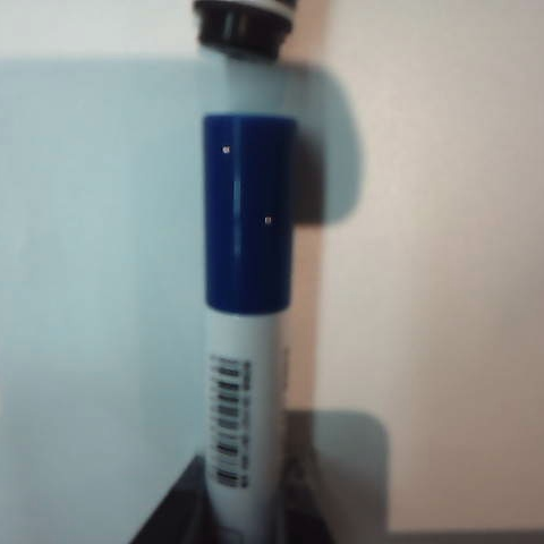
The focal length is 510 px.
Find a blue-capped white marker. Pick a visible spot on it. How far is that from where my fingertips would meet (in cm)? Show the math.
Where the fingertips would meet: at (243, 479), depth ≈ 9.5 cm
Blue-capped white marker: at (247, 147), depth ≈ 7.4 cm
Ahead = object depth - fingertip depth = 7.4 - 9.5 = -2.1 cm
Right of the fingertips ≈ 0.3 cm
Down from the fingertips ≈ -5.6 cm
Distance = sqrt(ahead^2 + right^2 + down^2) = sqrt((-2.1)^2 + 0.3^2 + (-5.6)^2) = 6.0 cm
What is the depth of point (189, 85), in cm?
8.9
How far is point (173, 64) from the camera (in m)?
0.09
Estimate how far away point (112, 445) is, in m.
0.11
